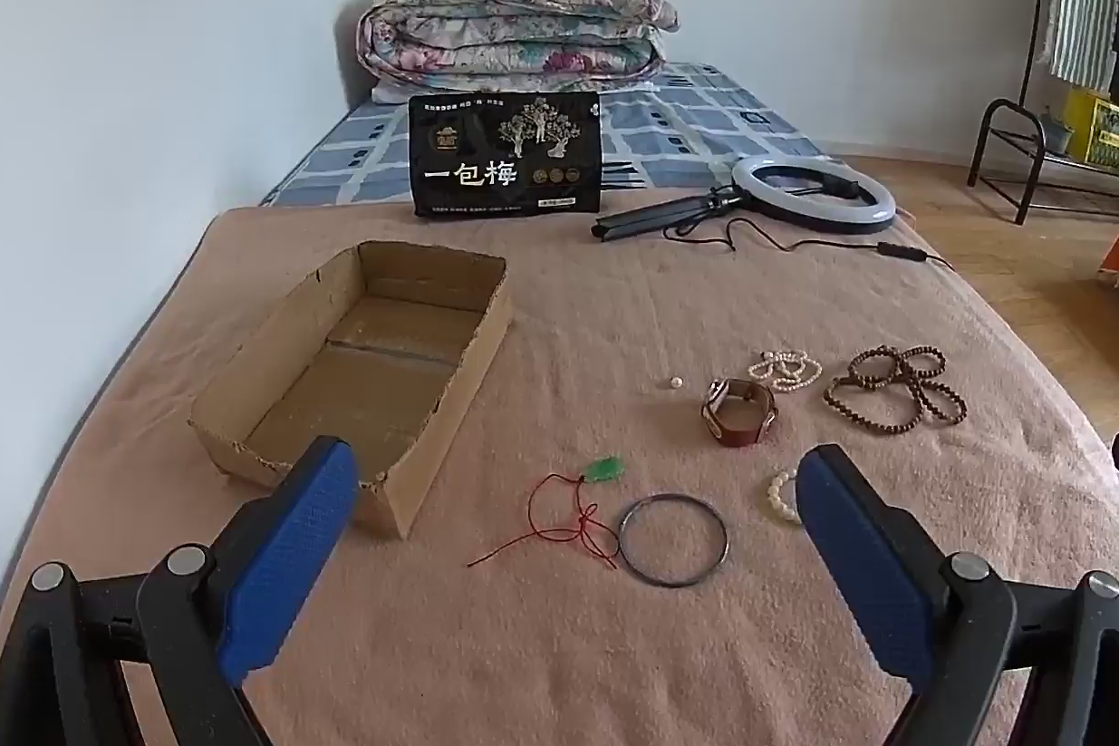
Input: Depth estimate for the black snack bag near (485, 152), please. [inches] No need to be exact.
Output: 27 inches.
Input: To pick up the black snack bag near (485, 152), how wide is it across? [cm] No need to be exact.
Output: 16 centimeters.
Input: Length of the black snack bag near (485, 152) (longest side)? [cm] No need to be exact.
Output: 25 centimeters.
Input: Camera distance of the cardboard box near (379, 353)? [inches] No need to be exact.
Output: 19 inches.
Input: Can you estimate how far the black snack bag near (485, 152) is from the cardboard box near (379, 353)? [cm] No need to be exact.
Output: 32 centimeters.
